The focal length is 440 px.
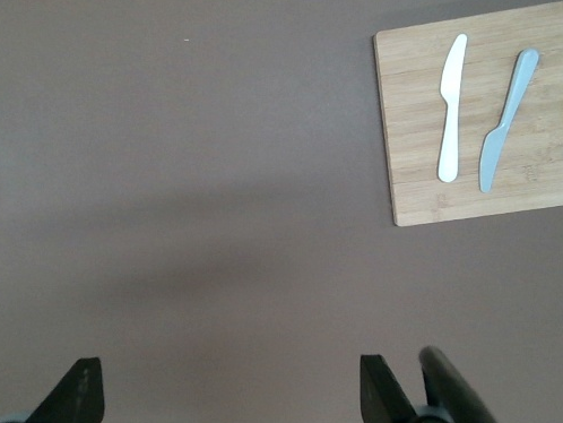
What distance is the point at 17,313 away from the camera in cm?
59.3

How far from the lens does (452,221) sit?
22.26 inches

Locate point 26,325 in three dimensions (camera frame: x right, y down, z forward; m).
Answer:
(-0.358, 0.160, 0.595)

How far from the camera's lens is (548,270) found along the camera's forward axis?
0.573m

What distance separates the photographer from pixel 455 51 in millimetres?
518

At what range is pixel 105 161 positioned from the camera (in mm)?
560

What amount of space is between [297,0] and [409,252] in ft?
1.132

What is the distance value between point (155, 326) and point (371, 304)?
0.958ft

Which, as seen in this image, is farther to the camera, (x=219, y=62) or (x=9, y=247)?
(x=9, y=247)

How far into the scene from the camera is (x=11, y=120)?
0.553 m

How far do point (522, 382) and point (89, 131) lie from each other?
0.660 meters

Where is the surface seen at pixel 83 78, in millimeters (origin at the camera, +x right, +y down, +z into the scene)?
(-255, -171, 545)

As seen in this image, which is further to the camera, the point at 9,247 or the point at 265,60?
the point at 9,247

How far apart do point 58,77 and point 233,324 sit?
397 millimetres

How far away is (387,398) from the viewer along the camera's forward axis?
0.122 m

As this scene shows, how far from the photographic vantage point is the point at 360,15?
530mm

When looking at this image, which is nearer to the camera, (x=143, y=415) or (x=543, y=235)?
(x=543, y=235)

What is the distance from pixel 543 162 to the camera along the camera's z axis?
54.1 cm

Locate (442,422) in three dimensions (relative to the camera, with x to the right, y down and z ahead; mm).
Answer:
(38, 50, 107)

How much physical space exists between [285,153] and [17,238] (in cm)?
38.2

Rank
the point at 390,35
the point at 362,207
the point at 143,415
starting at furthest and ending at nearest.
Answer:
1. the point at 143,415
2. the point at 362,207
3. the point at 390,35

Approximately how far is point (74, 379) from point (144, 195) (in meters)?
0.459

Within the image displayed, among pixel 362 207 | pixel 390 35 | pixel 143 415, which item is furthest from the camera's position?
pixel 143 415
